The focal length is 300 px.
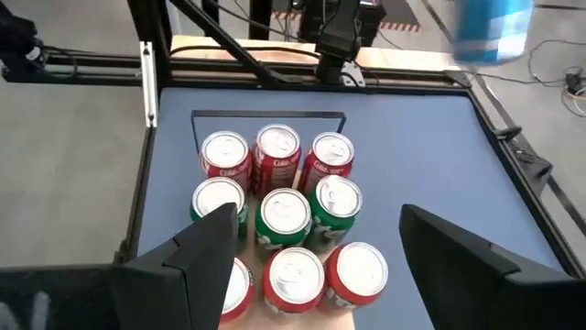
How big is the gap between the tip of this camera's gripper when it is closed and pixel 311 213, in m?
0.245

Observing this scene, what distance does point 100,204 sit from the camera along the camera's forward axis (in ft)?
3.953

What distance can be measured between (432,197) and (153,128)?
54.6 centimetres

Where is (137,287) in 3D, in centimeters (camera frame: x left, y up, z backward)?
(2.6, -2.0, -4.8)

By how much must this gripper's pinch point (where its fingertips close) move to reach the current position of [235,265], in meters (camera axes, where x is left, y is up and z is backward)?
(0.070, -0.078, -0.176)

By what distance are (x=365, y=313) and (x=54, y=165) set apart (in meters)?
1.429

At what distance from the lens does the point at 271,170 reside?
14.67 inches

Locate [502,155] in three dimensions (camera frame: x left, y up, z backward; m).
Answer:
(-0.458, 0.022, -0.655)

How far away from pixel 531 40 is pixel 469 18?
328.4cm

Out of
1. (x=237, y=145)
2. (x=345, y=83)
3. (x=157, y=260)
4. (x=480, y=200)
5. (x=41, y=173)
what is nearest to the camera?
(x=157, y=260)

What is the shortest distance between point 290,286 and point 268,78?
0.467 metres

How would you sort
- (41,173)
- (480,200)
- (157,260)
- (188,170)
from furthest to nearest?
(41,173), (480,200), (188,170), (157,260)

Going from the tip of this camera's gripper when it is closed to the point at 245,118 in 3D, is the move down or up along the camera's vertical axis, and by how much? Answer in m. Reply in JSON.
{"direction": "up", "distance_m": 0.114}

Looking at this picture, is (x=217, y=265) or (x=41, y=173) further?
(x=41, y=173)

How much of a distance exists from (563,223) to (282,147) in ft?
6.346

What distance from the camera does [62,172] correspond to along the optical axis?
124.9 cm

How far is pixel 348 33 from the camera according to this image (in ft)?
1.967

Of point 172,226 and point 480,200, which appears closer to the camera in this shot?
point 172,226

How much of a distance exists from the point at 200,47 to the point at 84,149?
1.017 m

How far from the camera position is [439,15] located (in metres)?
2.657

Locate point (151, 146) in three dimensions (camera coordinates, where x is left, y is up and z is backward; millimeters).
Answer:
(261, 35, -529)

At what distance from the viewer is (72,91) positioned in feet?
4.861

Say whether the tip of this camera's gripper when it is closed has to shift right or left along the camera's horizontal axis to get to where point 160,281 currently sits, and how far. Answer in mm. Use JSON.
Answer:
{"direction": "left", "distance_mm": 36}

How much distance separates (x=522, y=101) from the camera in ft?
7.003

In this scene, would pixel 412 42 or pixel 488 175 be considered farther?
pixel 412 42

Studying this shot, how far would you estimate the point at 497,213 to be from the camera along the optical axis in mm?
575

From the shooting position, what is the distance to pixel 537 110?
2099 mm
